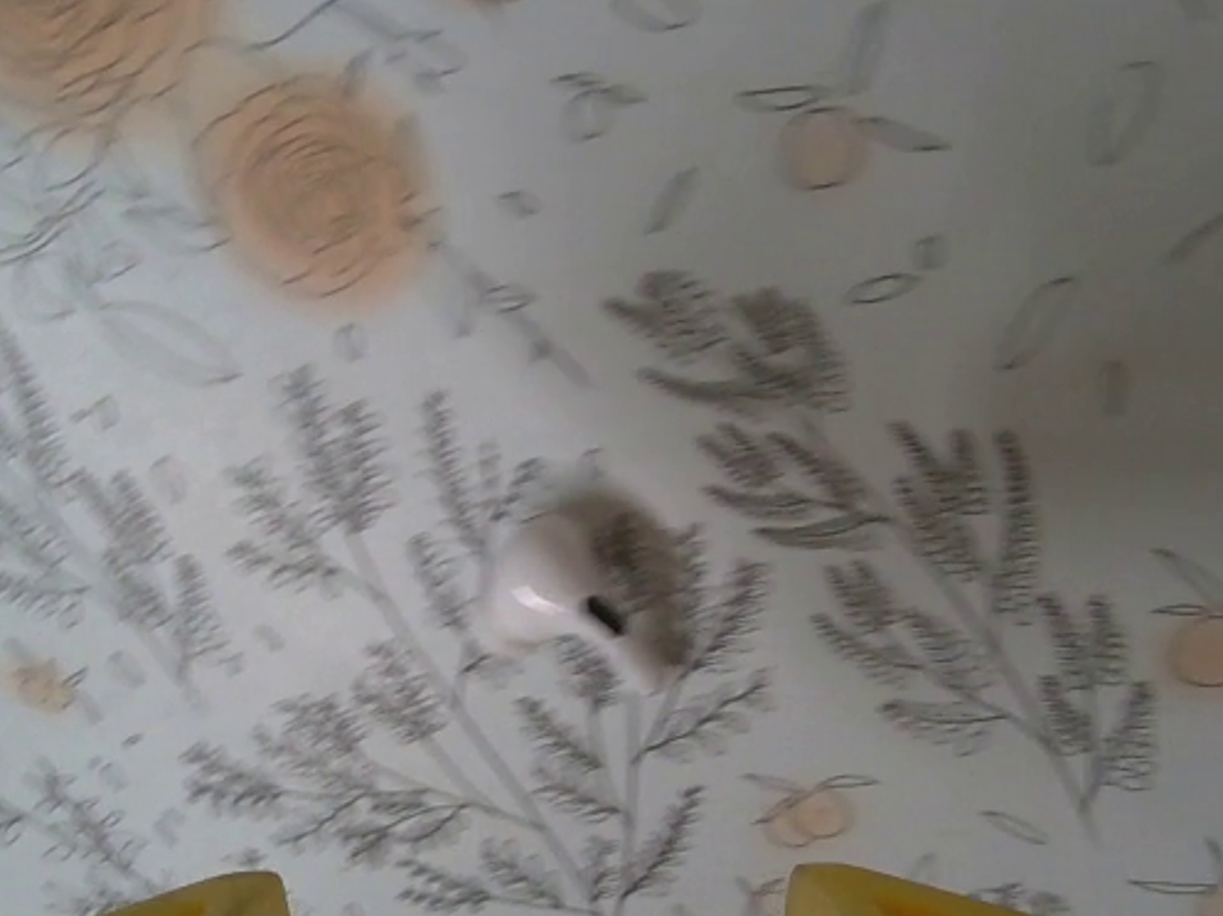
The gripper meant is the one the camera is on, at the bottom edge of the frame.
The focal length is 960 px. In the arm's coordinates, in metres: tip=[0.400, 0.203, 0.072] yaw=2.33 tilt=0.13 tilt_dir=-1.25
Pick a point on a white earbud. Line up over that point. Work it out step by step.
White earbud: at (549, 582)
Going straight down, the gripper lands at: (576, 637)
Error right in the picture: about -0.003 m
Error up in the picture: about 0.015 m
Picture right, in the arm's axes = (cos(yaw), sin(yaw)) = (cos(2.33), sin(2.33)) = (-0.688, 0.725)
Picture up, in the arm's axes = (-sin(yaw), cos(yaw)) = (-0.725, -0.688)
Move = error right * picture right + error up * picture up = -0.003 * (-0.688, 0.725) + 0.015 * (-0.725, -0.688) = (-0.009, -0.012) m
New position = tip + move = (0.400, 0.203) + (-0.009, -0.012) = (0.391, 0.191) m
Length of the move = sqrt((-0.009)^2 + (-0.012)^2) = 0.015 m
Lined up before moving (within 0.02 m)? 0.015 < 0.02, so yes
